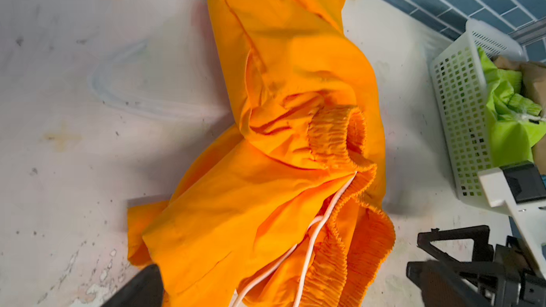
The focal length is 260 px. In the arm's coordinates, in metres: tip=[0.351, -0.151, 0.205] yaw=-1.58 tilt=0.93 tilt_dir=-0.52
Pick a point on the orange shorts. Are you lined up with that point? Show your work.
Orange shorts: at (283, 107)
Where the gripper would land, going straight down: (190, 238)
Offset right in the picture ~ 0.076 m
Offset up in the picture ~ 0.111 m
Picture right, in the arm's axes = (cos(yaw), sin(yaw)) = (cos(-1.58), sin(-1.58)) = (-0.009, -1.000)
Picture up, in the arm's axes = (-sin(yaw), cos(yaw)) = (1.000, -0.009)
Move = offset right * picture right + offset up * picture up = 0.076 * (-0.009, -1.000) + 0.111 * (1.000, -0.009) = (0.110, -0.077) m
New position = tip + move = (0.351, -0.151) + (0.110, -0.077) = (0.461, -0.228) m
Length of the move = sqrt(0.110**2 + (-0.077)**2) = 0.134 m
Lined up (within 0.02 m)? 0.134 >= 0.02, so no
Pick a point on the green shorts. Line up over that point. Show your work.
Green shorts: at (509, 132)
Where the gripper would land, going straight down: (190, 238)
Offset right in the picture ~ 0.426 m
Offset up in the picture ~ 0.119 m
Picture right, in the arm's axes = (cos(yaw), sin(yaw)) = (cos(-1.58), sin(-1.58)) = (-0.009, -1.000)
Picture up, in the arm's axes = (-sin(yaw), cos(yaw)) = (1.000, -0.009)
Move = offset right * picture right + offset up * picture up = 0.426 * (-0.009, -1.000) + 0.119 * (1.000, -0.009) = (0.115, -0.427) m
New position = tip + move = (0.351, -0.151) + (0.115, -0.427) = (0.466, -0.578) m
Length of the move = sqrt(0.115**2 + (-0.427)**2) = 0.442 m
Lined up to begin with (within 0.02 m)? 0.442 >= 0.02, so no
